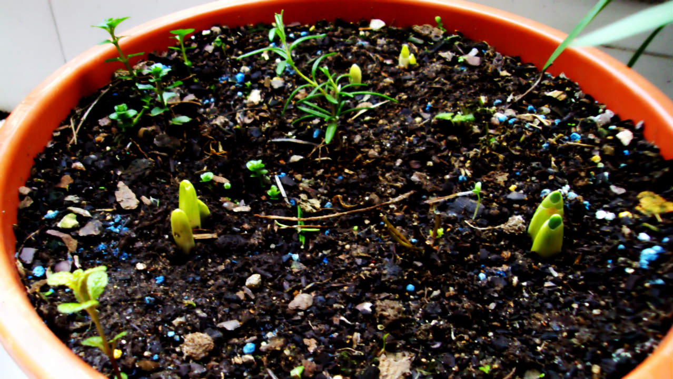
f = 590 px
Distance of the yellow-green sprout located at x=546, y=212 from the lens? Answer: The yellow-green sprout located at x=546, y=212 sits about 299 millimetres away.
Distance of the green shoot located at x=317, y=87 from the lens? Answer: The green shoot located at x=317, y=87 sits about 335 millimetres away.
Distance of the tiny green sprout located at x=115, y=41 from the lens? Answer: The tiny green sprout located at x=115, y=41 sits about 346 millimetres away.
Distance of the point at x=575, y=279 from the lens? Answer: The point at x=575, y=279 sits about 293 millimetres away.
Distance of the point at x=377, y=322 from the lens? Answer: The point at x=377, y=322 sits about 284 millimetres away.
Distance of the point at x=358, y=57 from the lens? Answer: The point at x=358, y=57 sits about 405 millimetres away.
